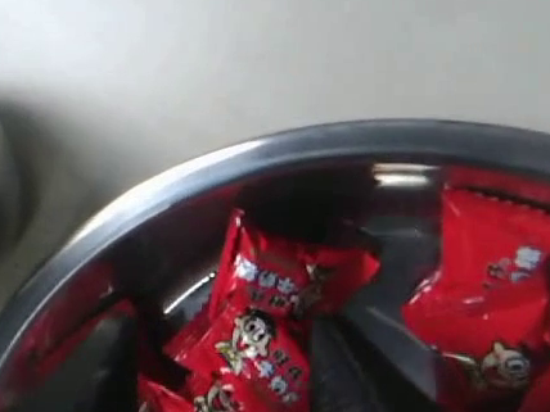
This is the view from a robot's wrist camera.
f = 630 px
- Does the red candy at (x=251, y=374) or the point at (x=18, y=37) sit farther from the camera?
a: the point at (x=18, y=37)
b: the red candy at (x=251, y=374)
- a
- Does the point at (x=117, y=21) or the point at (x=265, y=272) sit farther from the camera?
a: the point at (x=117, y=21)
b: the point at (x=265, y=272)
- a
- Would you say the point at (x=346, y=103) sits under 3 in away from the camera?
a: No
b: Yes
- a
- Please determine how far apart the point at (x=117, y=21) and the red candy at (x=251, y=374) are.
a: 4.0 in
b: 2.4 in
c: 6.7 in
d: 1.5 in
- a
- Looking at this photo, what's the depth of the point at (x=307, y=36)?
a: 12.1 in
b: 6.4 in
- b
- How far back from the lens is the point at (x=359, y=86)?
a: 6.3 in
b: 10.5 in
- a
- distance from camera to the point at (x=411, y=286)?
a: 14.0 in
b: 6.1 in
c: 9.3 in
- b
